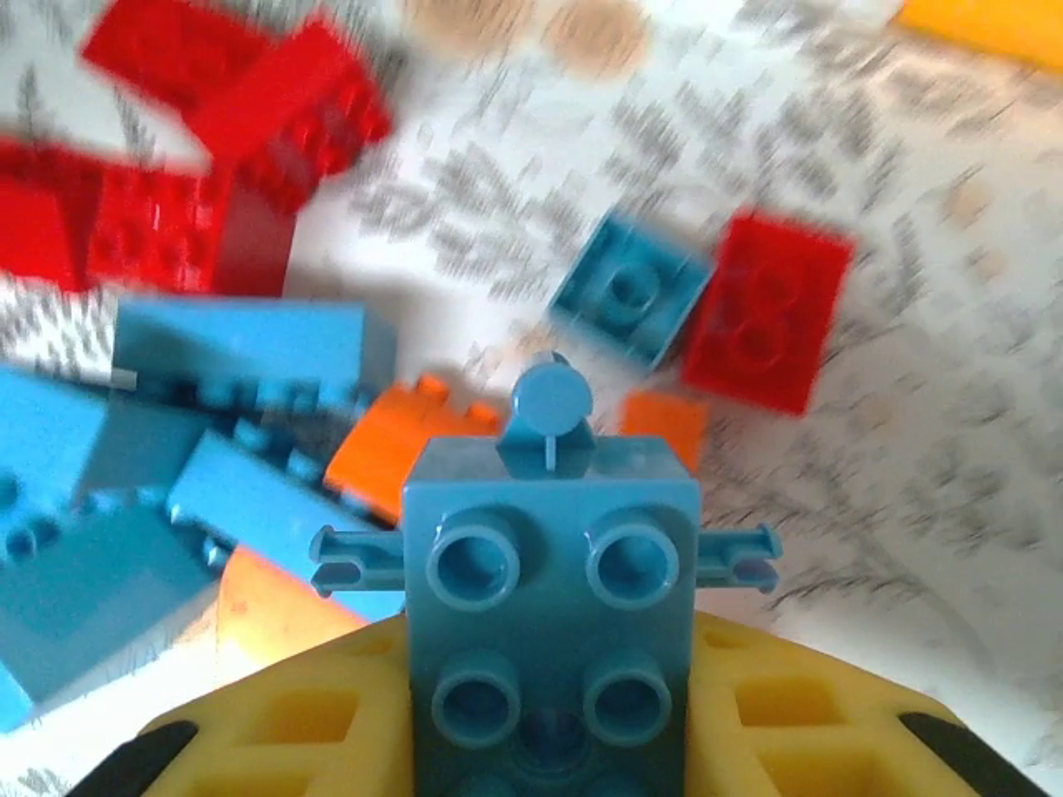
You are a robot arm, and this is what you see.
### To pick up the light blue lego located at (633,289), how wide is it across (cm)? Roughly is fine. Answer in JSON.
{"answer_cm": 3}

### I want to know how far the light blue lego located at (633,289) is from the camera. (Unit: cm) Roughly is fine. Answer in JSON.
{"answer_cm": 17}

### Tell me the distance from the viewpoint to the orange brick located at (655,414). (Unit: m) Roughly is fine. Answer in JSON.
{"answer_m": 0.15}

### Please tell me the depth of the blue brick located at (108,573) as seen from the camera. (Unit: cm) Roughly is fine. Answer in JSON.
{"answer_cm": 16}

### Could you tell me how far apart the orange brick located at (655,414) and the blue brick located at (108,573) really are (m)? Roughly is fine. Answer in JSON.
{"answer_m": 0.14}

